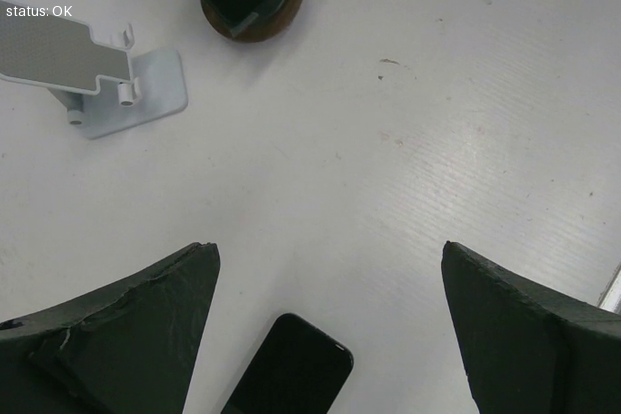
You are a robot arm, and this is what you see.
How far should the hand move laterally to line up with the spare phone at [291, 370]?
3.0 centimetres left

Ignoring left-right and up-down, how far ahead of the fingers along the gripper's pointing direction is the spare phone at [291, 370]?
1.3 centimetres

